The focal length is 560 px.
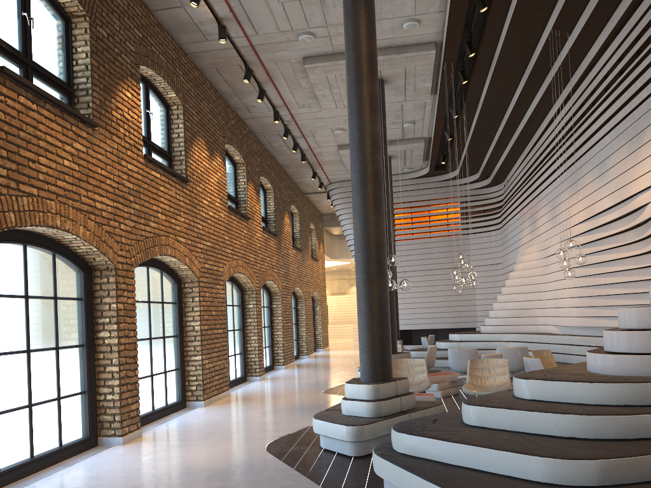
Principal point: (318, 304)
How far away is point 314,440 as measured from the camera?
6.72 m

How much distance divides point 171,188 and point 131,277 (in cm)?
207

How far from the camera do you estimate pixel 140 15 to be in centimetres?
802

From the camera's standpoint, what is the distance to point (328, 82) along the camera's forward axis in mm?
10880

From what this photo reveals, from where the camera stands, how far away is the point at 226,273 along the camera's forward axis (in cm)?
1135

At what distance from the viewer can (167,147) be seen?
940 centimetres

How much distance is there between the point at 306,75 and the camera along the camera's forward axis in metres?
10.8

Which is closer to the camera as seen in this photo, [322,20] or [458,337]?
[322,20]

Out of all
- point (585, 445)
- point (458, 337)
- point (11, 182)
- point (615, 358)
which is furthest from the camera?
point (458, 337)

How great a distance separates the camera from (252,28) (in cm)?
899

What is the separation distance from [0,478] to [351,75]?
219 inches

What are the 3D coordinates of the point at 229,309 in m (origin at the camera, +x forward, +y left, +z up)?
(12.67, 2.02, -0.12)

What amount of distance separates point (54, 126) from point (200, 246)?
4232 mm

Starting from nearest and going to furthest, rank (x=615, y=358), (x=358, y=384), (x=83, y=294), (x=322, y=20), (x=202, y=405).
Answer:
(x=615, y=358) → (x=358, y=384) → (x=83, y=294) → (x=322, y=20) → (x=202, y=405)

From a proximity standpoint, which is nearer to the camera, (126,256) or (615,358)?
(615,358)

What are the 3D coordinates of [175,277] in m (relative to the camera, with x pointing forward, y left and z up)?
(9.60, 2.45, 0.46)

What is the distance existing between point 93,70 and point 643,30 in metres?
6.78

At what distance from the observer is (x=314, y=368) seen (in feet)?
52.4

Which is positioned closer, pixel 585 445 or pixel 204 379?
pixel 585 445

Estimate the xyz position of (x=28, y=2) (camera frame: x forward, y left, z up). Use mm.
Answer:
(5969, 3089, 3222)

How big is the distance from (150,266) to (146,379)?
5.66ft

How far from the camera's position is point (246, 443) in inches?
263

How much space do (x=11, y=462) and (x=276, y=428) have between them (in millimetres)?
3184
